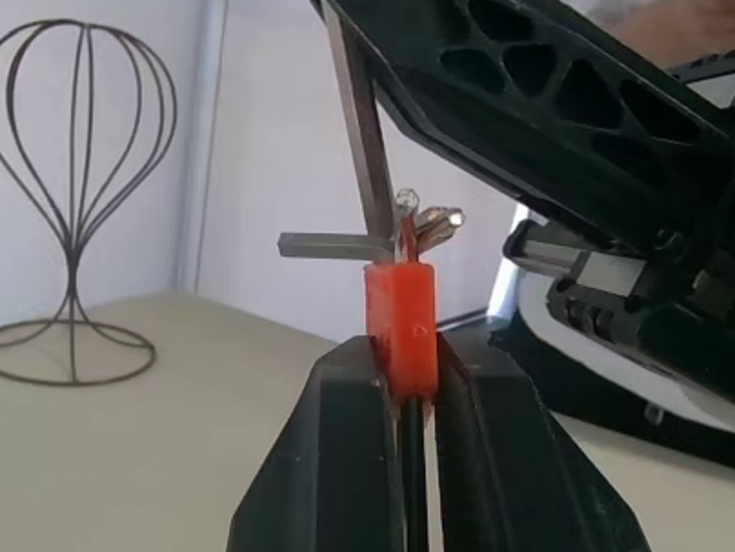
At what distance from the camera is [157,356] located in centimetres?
65.4

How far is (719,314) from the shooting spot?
11.6cm

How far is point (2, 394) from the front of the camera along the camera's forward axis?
524 millimetres

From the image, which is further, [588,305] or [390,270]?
[588,305]

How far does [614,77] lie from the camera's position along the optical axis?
104mm

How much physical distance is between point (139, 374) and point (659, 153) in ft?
1.856

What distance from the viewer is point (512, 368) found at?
0.270ft

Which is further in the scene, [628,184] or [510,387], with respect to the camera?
[628,184]

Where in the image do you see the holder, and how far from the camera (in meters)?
(397,328), 0.091 meters

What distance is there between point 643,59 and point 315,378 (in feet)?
0.222

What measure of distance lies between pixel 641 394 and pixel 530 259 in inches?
23.13

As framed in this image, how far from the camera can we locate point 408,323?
3.60 inches

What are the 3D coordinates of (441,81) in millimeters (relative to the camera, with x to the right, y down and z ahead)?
(10, -26, 96)

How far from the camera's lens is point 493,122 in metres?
0.099

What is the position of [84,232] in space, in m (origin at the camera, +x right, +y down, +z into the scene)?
(-0.263, -0.040, 0.659)

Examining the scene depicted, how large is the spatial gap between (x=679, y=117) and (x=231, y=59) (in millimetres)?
921

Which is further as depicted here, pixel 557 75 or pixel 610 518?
pixel 557 75

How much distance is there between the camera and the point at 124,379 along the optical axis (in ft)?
1.941
